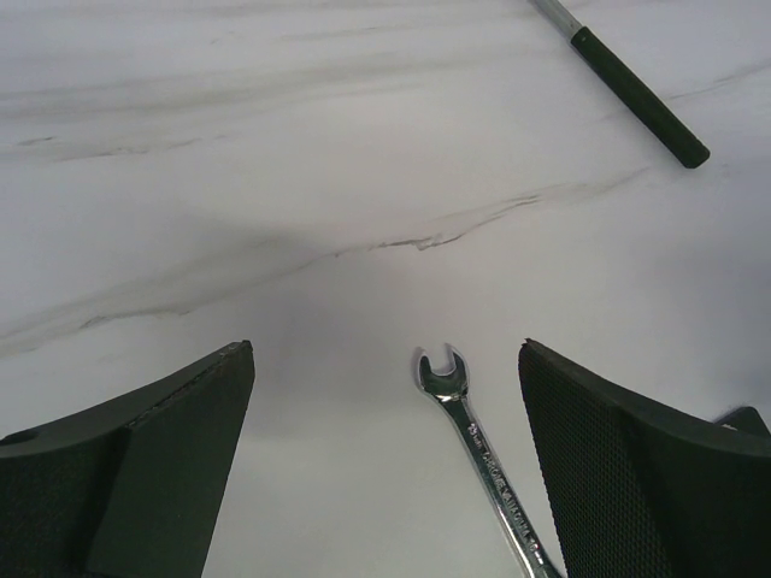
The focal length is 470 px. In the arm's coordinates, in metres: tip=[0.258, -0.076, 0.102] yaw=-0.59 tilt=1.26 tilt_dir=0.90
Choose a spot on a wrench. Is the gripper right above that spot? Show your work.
Wrench: pixel (448, 388)
Spot straight below the gripper: (327, 394)
Offset right in the image ≈ 0.063 m
Offset up in the image ≈ 0.005 m
Image right, in the arm's axes = (cos(yaw), sin(yaw)) = (cos(-0.59), sin(-0.59)) = (0.831, -0.556)
Image up, in the arm's axes = (-sin(yaw), cos(yaw)) = (0.556, 0.831)
Move = offset right · image right + offset up · image up = 0.063 · (0.831, -0.556) + 0.005 · (0.556, 0.831) = (0.055, -0.031) m
Goal = tip + move = (0.258, -0.076) + (0.055, -0.031) = (0.313, -0.107) m
Distance to move = √(0.055² + (-0.031)²) = 0.063 m
Lined up (within 0.02 m)? 0.063 ≥ 0.02, so no
